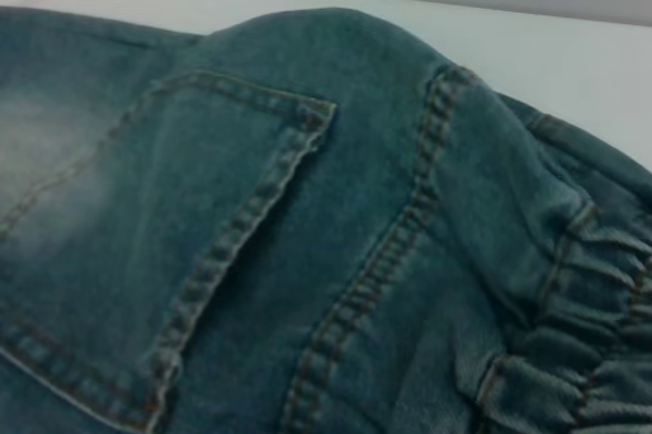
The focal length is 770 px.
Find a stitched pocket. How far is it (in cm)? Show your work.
Location: (98, 276)
Edge pixels: (40, 379), (215, 75)
Size in the image = √((215 - 40)² + (379 - 75)²) = 351 px
Actual size ≈ 12.0 cm
Depth = focal length · actual size / size in the image = 770 · 12.0 / 351 = 26.3 cm
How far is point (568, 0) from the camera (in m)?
0.340
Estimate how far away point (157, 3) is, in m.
0.401
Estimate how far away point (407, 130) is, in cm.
26.5
